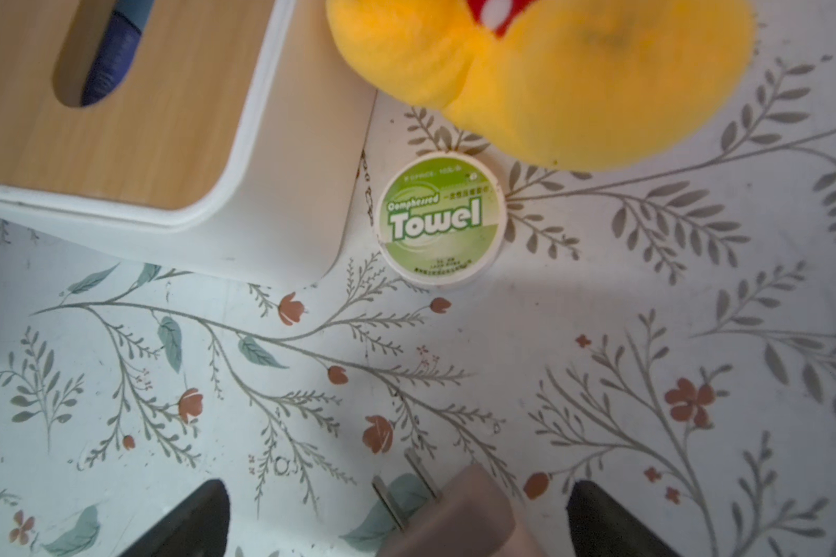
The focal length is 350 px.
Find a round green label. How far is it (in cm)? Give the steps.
Pixel: (437, 225)
Edges: (420, 275), (459, 158)
Size in the image = sqrt((459 - 420)^2 + (275 - 158)^2) = 123 px
Real size: about 4.2 cm
Distance = focal length * real size / size in the image = 350 * 4.2 / 123 = 12.0 cm
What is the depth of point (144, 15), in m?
0.125
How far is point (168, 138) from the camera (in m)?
0.089
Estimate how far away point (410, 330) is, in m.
0.128
